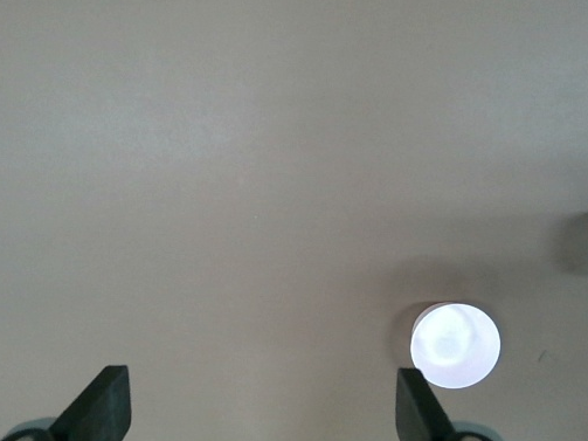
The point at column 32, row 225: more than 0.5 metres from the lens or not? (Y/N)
Y

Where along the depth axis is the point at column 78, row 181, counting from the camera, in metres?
0.631 metres

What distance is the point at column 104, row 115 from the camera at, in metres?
0.618 metres

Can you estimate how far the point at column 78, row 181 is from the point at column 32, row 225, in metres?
0.096 metres

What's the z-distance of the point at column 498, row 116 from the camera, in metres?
0.602 metres

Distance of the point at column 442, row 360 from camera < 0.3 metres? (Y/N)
N

